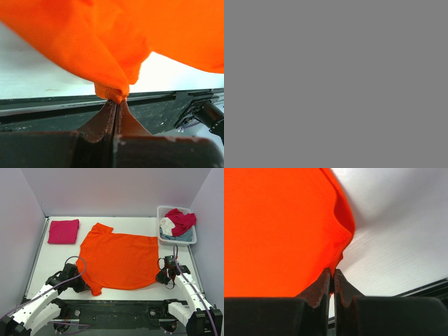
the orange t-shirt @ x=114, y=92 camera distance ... 144 millimeters
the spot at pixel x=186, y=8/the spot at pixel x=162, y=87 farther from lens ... the spot at pixel x=162, y=87
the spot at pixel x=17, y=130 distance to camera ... 201 millimeters
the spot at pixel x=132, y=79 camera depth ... 243 millimeters
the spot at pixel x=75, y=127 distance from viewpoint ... 257 millimeters
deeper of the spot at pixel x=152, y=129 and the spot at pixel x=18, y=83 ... the spot at pixel x=152, y=129
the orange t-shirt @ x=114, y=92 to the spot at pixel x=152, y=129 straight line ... 322 millimeters
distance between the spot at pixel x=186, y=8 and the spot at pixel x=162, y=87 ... 148 millimeters
